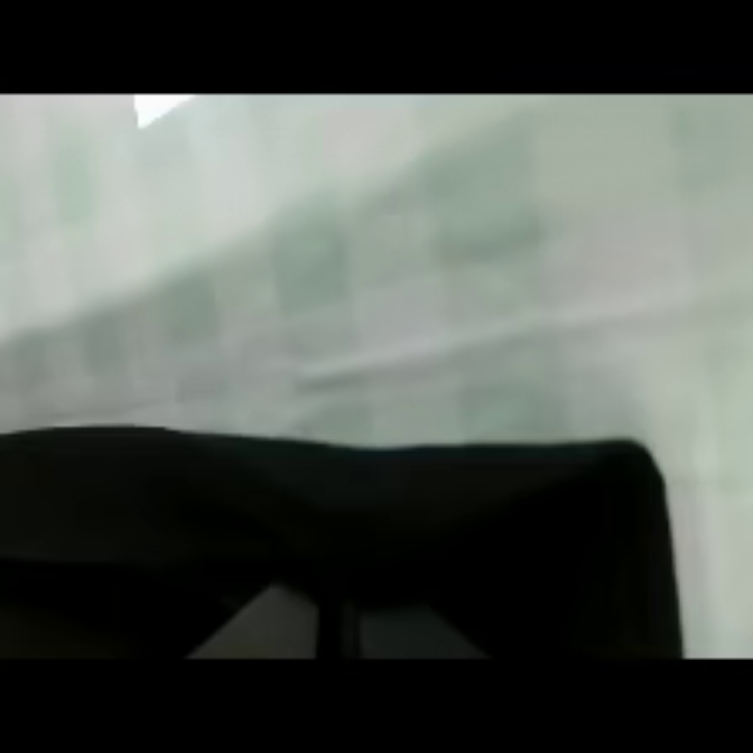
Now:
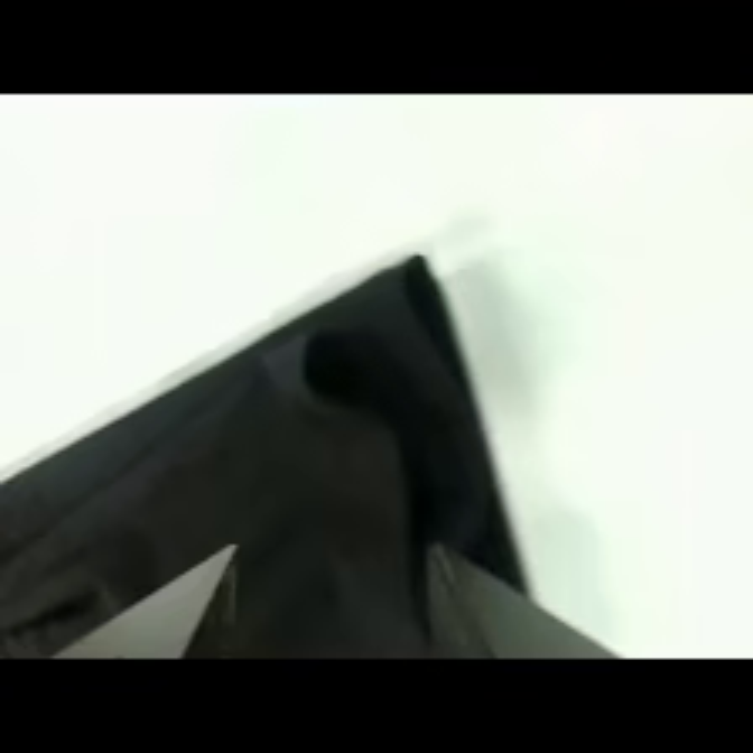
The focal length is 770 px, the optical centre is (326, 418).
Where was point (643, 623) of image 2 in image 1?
out of view
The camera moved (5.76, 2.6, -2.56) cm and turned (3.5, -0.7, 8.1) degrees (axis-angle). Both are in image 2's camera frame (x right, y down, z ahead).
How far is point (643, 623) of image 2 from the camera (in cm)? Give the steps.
Match in image 1: out of view, so can't triangulate
Depth ≈ 21.9 cm
